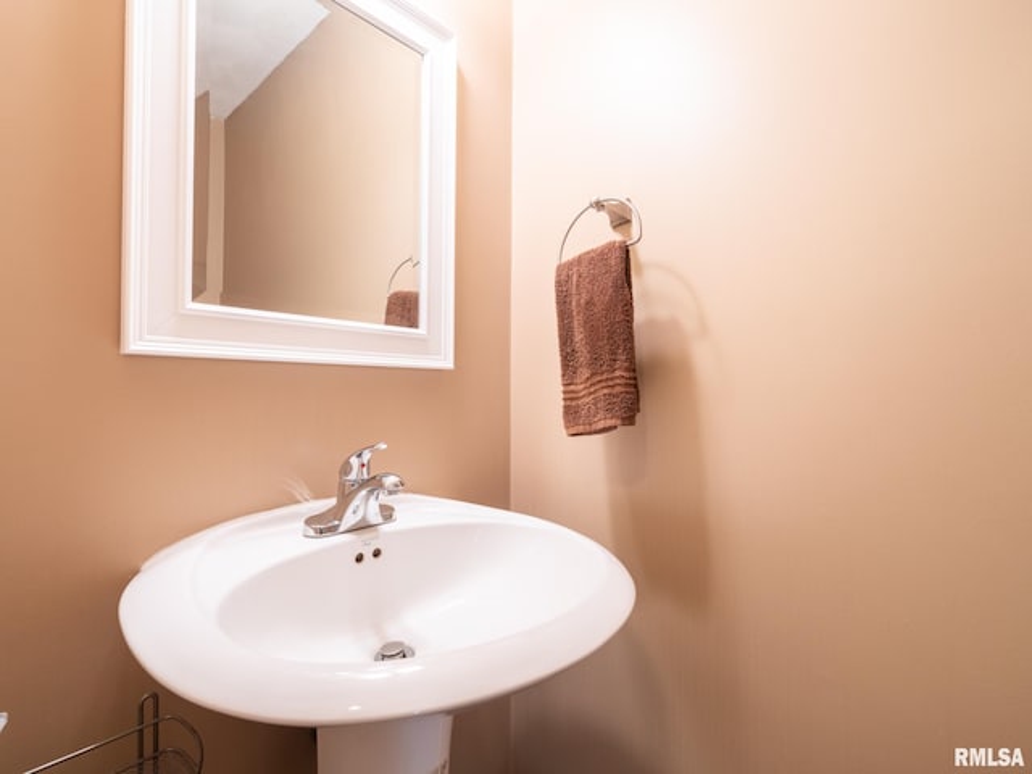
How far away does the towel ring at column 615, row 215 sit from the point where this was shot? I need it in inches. 35.3 inches
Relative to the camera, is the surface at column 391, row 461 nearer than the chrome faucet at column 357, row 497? no
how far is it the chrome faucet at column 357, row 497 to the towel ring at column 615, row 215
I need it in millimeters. 584 millimeters
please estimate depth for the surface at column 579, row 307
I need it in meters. 0.860 meters
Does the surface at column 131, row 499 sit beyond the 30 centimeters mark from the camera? yes
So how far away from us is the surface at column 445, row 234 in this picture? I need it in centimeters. 95.7 centimeters
